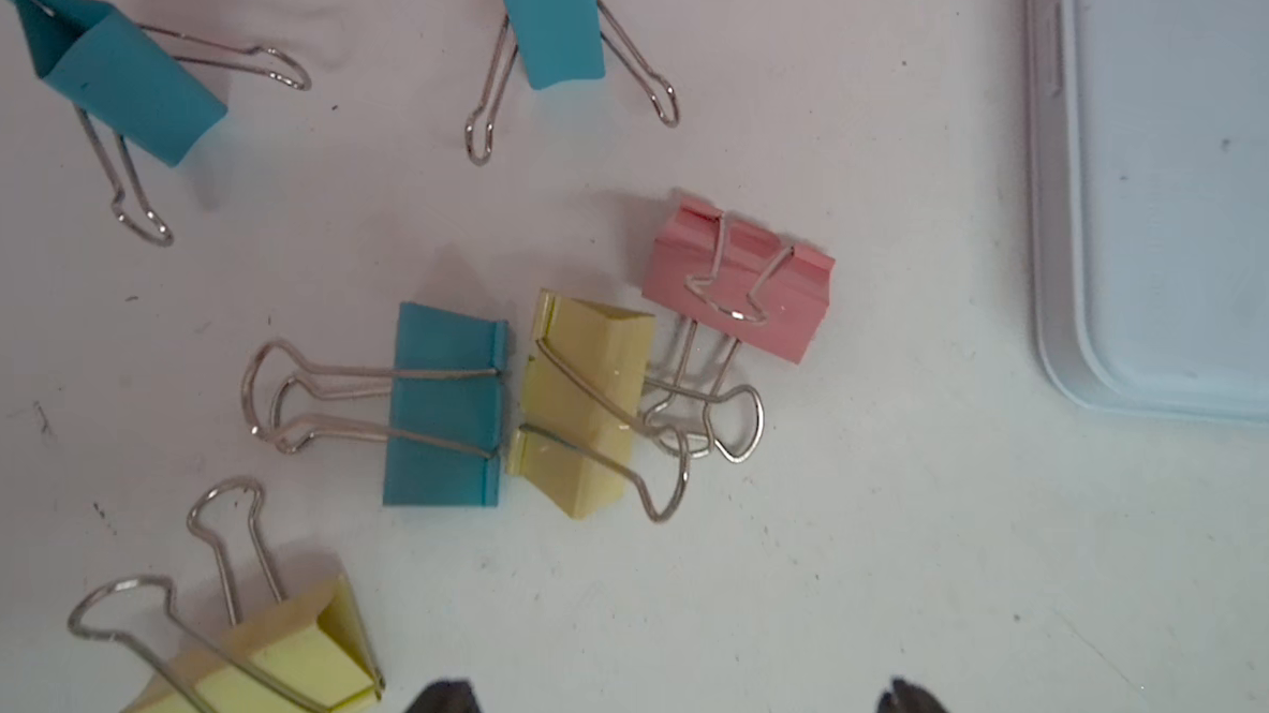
In this picture, how far from the camera is the blue clip @ 555,6 in inches?

8.0 in

How wide must the gripper open to fit around the pink clip @ 741,280 in inches?

1.2 in

How long is it, the pink clip @ 741,280 in inches?

2.0 in

